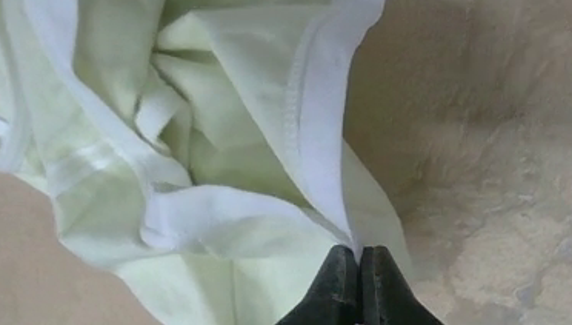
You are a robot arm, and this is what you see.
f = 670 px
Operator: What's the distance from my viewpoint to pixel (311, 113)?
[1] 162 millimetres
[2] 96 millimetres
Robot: [1] 162 millimetres
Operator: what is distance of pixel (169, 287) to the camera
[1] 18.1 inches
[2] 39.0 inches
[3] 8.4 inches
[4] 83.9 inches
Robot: [3] 8.4 inches
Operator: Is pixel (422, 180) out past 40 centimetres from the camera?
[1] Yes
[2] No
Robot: [2] No
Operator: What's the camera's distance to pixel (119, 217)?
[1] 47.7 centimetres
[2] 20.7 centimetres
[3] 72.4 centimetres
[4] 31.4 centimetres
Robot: [2] 20.7 centimetres
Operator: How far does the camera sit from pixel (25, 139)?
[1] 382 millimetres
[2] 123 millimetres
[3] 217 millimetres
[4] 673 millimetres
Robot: [3] 217 millimetres
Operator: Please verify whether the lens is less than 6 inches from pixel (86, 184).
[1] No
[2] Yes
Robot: [1] No
